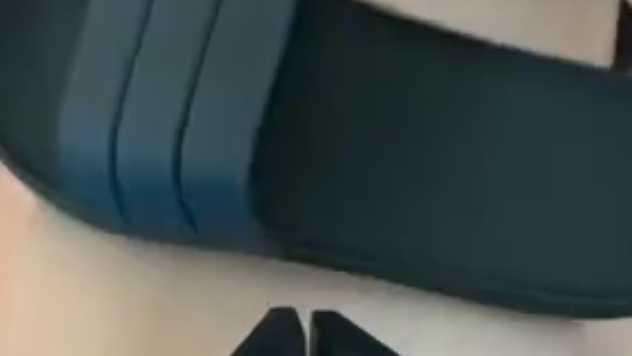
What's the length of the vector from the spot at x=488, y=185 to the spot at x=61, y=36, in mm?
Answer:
150 mm
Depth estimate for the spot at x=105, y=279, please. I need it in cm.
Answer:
25.8 cm
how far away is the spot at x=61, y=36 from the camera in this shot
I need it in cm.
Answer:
24.3 cm
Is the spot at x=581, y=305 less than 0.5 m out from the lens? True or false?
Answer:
true
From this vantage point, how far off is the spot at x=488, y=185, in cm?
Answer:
22.0 cm
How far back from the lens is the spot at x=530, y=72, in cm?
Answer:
22.8 cm
